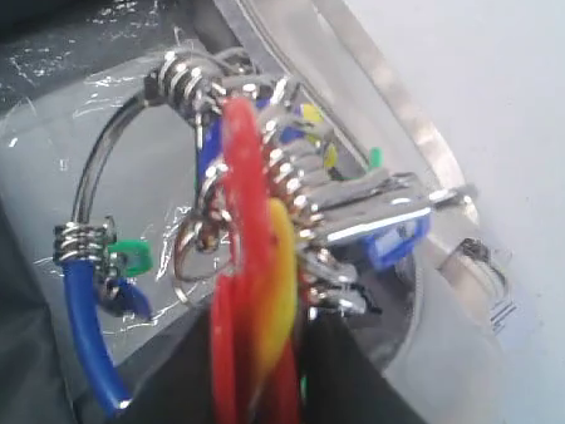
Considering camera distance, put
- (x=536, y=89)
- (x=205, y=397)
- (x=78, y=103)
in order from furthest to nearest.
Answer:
(x=536, y=89) > (x=78, y=103) > (x=205, y=397)

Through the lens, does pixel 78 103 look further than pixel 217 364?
Yes

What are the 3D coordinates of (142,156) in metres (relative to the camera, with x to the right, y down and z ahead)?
(-0.094, -0.037, 0.411)

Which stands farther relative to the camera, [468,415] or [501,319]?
[501,319]

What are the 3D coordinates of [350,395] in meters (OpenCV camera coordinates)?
(0.009, 0.025, 0.087)

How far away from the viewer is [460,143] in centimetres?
46.9

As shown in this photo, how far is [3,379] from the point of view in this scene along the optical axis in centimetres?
30.9

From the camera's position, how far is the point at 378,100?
0.47 m

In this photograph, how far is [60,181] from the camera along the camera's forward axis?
385 mm

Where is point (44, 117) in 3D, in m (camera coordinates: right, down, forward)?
(-0.152, -0.061, 0.392)

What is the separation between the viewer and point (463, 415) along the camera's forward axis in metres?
0.25

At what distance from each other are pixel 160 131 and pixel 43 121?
0.07 m

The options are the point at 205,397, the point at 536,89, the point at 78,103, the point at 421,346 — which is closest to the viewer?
the point at 205,397

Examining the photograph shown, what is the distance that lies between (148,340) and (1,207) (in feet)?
0.37

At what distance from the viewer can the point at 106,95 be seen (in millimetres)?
401

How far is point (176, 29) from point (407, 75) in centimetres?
18.2

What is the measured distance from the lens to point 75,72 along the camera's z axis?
0.40 metres

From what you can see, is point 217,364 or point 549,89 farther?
point 549,89

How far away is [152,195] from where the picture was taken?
1.332 ft

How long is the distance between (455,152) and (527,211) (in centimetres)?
6.8

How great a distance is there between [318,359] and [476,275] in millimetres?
197

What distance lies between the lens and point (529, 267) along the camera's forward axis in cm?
45.2

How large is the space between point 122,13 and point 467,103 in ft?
0.86
